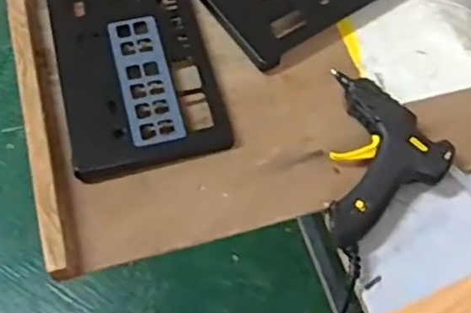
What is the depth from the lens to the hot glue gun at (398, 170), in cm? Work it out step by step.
Opposite edges: (341, 72), (342, 250)
Real size across the line of sight ~ 16.3 cm
Size in the image = sqrt((342 - 341)**2 + (250 - 72)**2) = 178 px
Focal length ~ 630 px
Distance from the camera = focal length * real size / size in the image = 630 * 16.3 / 178 = 57.7 cm
